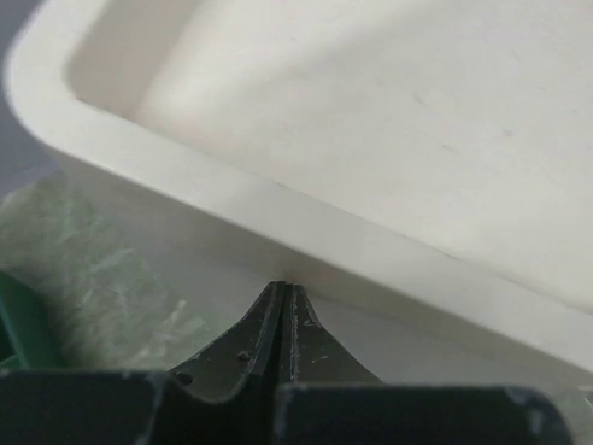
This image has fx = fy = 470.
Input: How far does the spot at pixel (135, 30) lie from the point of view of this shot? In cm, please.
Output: 15.0 centimeters.
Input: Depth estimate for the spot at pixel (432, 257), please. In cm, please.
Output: 11.8 centimeters.
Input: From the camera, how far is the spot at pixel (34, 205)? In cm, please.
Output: 40.9 centimeters.
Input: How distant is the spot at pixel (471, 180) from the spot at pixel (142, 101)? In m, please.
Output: 0.119 meters.
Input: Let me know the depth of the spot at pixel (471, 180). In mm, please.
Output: 165 millimeters.
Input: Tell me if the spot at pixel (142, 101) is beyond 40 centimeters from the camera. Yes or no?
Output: No.
